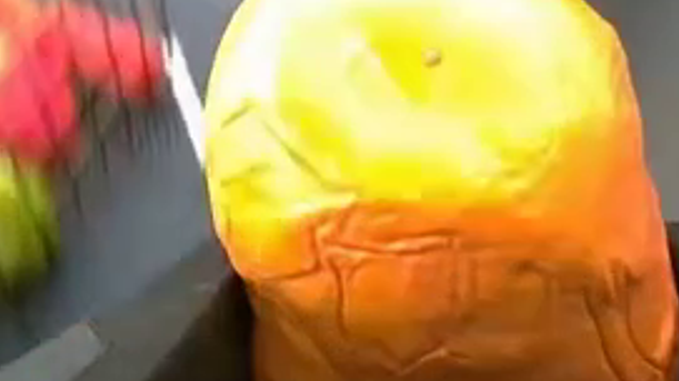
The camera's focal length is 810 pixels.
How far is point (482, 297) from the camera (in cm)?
7.8
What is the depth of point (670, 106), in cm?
41.1
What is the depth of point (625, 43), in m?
0.445
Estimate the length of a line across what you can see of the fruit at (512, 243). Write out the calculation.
Actual span ≈ 4.4 cm
Edge pixels: (250, 296), (658, 214)
Apparent span = √((658 − 250)² + (296 − 214)²) = 416 px
